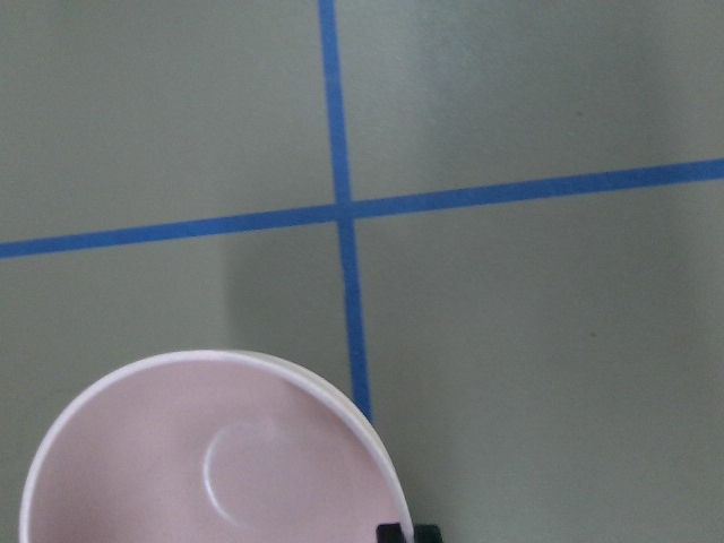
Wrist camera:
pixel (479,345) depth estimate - 11.3 inches.
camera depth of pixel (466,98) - 11.6 inches.
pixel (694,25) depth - 10.8 inches.
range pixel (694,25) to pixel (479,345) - 8.1 inches.
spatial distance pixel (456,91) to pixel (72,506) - 10.5 inches.
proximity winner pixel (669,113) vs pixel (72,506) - Pixel (72,506).
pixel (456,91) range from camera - 11.7 inches.
